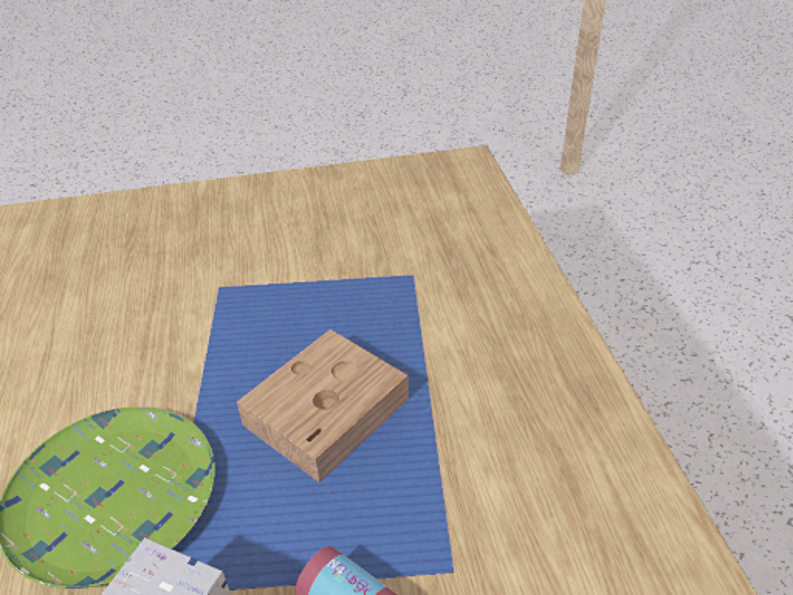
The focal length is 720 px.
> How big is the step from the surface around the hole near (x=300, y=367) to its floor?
0.7cm
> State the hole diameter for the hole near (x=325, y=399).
2.9cm
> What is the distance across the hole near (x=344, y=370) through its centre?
3.1cm
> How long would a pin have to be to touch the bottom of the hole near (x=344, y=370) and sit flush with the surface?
0.5cm
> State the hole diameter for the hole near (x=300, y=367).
2.3cm
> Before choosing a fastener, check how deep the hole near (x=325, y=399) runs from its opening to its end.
1.6cm
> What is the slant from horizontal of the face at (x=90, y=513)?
0°
